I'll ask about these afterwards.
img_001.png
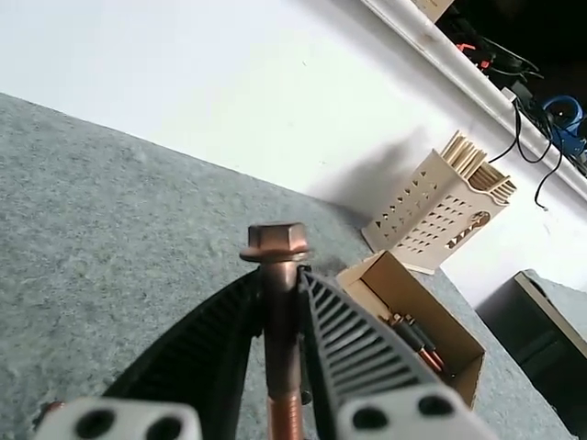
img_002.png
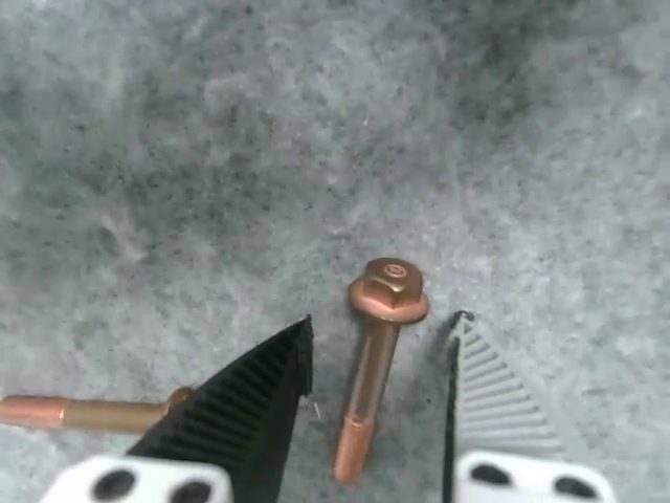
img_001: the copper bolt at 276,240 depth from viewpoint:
10.7 centimeters
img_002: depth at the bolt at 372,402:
13.3 centimeters
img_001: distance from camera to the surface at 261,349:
31.8 centimeters
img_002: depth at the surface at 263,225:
12.5 centimeters
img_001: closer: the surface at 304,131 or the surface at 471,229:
the surface at 304,131
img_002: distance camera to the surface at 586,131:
10.6 centimeters
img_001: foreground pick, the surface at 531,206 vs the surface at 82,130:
the surface at 82,130
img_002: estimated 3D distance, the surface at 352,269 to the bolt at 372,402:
3.9 centimeters
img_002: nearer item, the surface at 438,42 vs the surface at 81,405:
the surface at 438,42
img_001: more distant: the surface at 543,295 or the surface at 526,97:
the surface at 543,295
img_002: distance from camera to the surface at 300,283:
13.0 centimeters
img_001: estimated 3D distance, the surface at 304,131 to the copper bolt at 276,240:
42.9 centimeters
